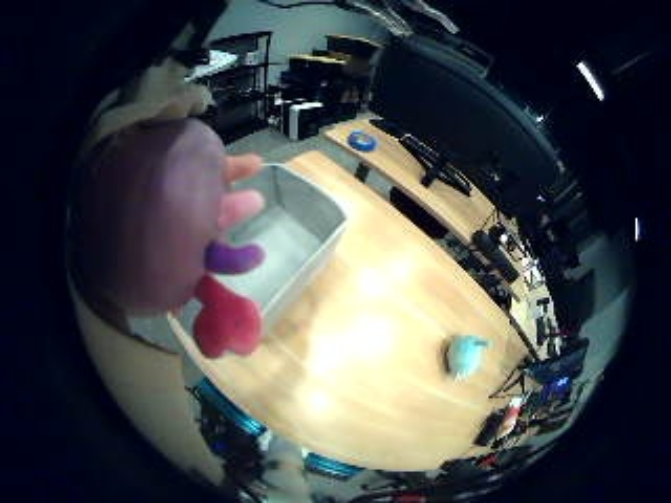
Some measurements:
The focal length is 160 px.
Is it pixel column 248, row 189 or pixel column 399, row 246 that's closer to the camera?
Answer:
pixel column 248, row 189
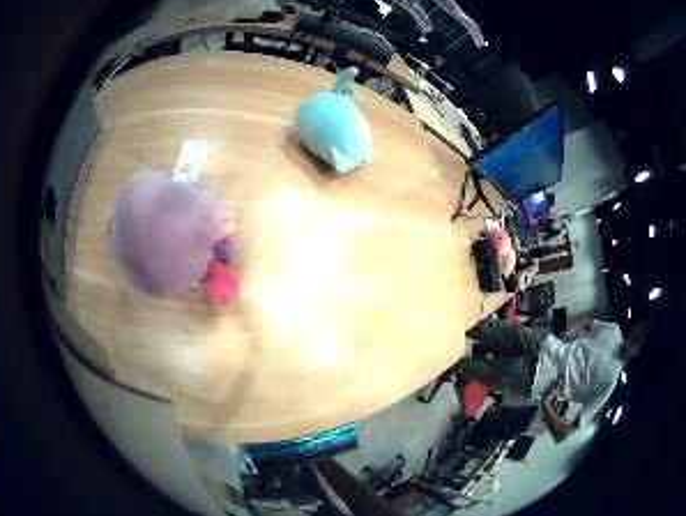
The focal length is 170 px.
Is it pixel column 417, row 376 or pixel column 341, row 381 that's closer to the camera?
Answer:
pixel column 341, row 381
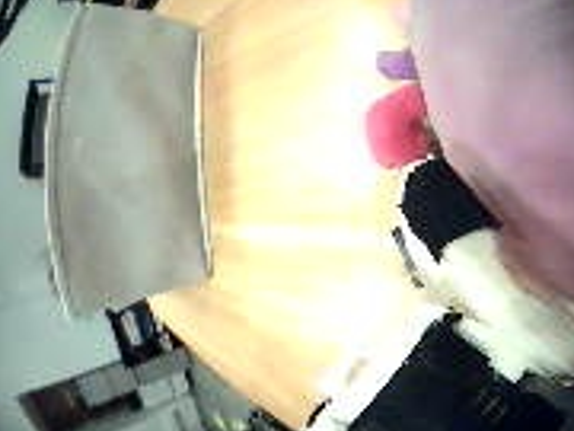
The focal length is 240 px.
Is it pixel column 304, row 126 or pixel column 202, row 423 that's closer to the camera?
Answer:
pixel column 304, row 126
